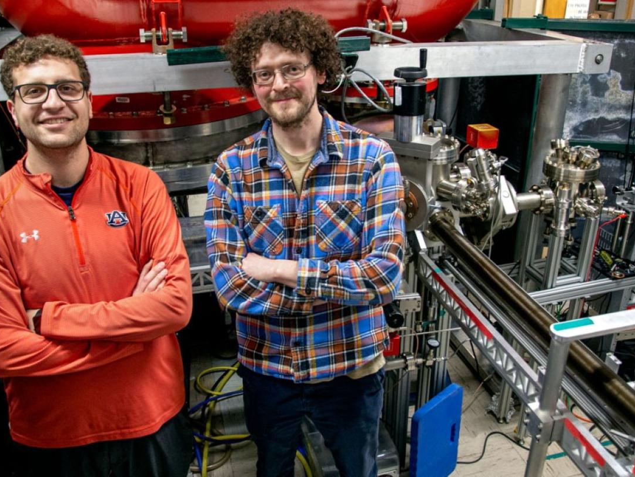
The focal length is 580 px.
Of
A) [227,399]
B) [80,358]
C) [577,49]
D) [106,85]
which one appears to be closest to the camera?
[80,358]

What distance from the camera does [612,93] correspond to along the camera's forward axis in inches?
112

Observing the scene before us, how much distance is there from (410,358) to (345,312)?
0.54 meters

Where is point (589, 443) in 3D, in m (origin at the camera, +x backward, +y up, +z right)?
(-1.11, -0.39, 0.52)

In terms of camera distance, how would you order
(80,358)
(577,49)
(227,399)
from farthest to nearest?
1. (227,399)
2. (577,49)
3. (80,358)

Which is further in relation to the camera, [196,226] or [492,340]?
[196,226]

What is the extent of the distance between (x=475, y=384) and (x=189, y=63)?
190 centimetres

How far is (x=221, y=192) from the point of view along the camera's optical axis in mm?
1428

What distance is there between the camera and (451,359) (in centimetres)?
286

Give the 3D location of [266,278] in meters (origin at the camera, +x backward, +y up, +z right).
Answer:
(-1.36, -0.10, -0.12)

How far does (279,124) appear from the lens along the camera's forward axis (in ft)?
4.51

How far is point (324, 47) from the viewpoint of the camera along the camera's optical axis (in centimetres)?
145

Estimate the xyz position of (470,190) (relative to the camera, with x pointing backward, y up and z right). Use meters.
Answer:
(-1.82, 0.15, 0.48)

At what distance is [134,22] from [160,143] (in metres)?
0.42

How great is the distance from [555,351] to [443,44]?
1.22 metres

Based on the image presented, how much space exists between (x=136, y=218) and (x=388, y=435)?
121 cm

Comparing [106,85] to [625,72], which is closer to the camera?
[106,85]

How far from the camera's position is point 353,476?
168cm

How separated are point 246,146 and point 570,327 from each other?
2.78ft

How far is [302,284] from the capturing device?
133 centimetres

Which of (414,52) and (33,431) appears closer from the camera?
(33,431)

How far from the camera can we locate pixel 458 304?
5.54 ft

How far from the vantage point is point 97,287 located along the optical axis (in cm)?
140
